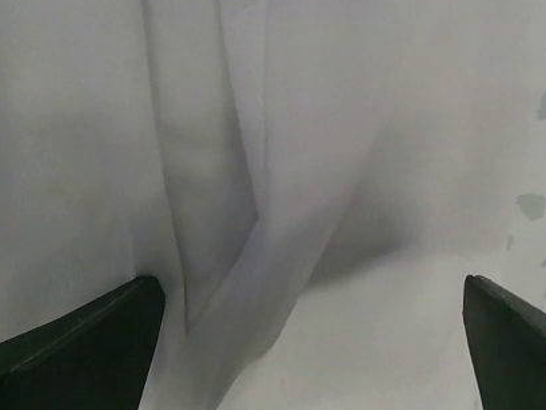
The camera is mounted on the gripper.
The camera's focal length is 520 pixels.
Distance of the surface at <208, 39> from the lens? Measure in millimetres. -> 127 millimetres.
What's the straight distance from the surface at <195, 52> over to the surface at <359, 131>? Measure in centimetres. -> 4.9 centimetres.
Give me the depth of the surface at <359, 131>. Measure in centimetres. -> 14.6 centimetres.
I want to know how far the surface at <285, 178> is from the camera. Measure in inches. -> 5.7 inches.
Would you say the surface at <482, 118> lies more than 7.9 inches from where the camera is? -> No.
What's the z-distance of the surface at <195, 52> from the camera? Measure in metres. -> 0.128 metres.
